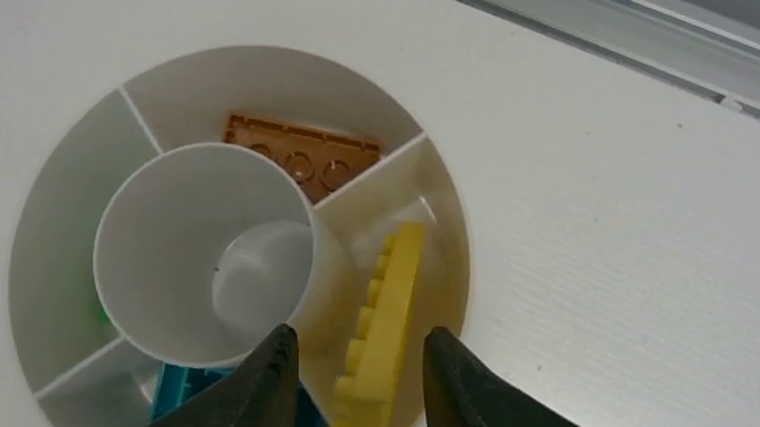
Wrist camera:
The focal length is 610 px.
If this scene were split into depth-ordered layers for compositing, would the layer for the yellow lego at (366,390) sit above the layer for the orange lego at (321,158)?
yes
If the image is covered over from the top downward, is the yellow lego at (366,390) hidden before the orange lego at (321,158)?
no
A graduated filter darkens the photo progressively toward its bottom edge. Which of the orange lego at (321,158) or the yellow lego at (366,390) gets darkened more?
the yellow lego
